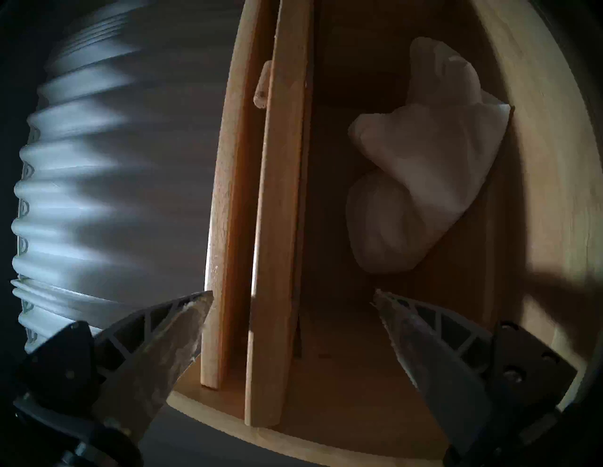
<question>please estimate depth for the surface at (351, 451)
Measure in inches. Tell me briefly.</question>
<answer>Close to 3.6in.</answer>
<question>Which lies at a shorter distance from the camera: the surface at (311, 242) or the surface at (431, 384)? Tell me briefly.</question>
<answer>Going with the surface at (431, 384).</answer>
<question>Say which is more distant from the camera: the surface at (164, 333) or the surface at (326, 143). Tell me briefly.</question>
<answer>The surface at (326, 143) is deeper.</answer>
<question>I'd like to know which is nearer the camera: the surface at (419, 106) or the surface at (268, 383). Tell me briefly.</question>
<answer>Going with the surface at (268, 383).</answer>
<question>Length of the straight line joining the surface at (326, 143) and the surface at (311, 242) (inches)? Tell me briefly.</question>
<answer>That's roughly 7.3in.</answer>
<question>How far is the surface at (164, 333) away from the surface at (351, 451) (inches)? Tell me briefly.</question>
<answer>Roughly 4.0in in a straight line.</answer>
